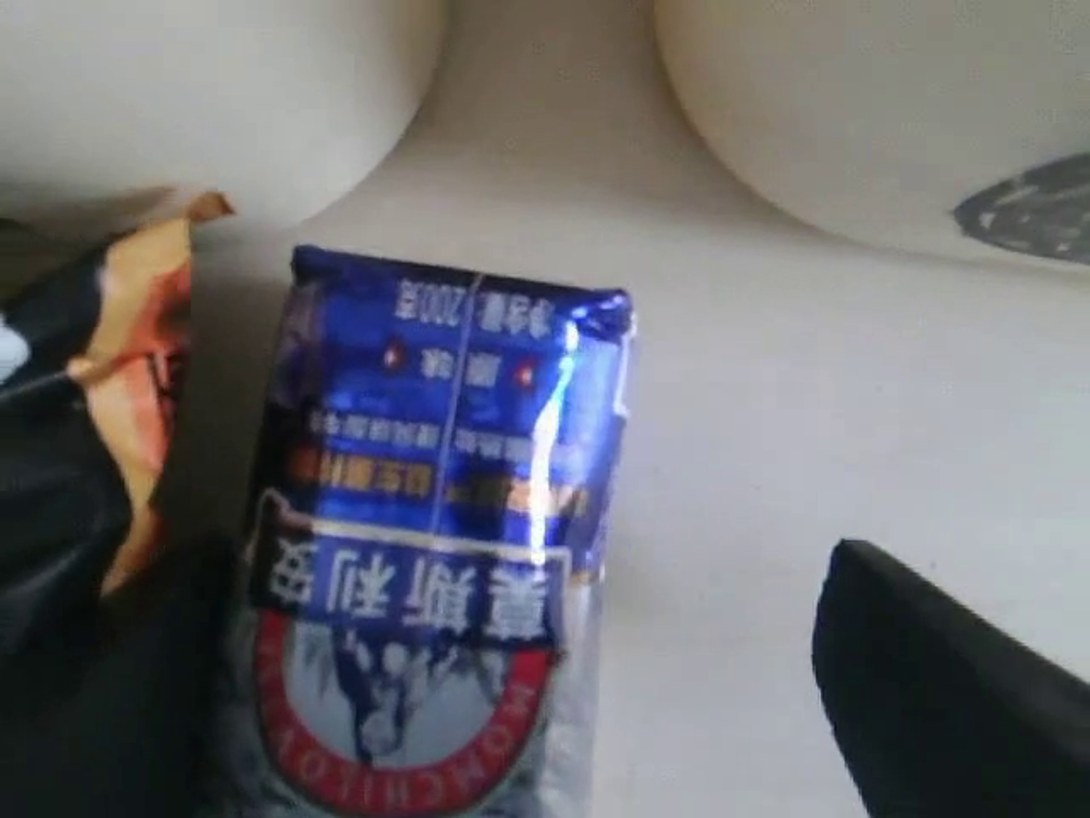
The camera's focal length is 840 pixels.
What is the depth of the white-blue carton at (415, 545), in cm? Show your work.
Real size ≈ 4.3 cm
Endpoints: (249, 529), (605, 564)
Size in pixels = √((605 - 249)² + (564 - 529)²) = 358 px
Depth = focal length × real size / size in pixels = 840 × 4.3 / 358 = 10.1 cm
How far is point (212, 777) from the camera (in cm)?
9.9
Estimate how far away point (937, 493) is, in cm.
14.4
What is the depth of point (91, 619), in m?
0.089
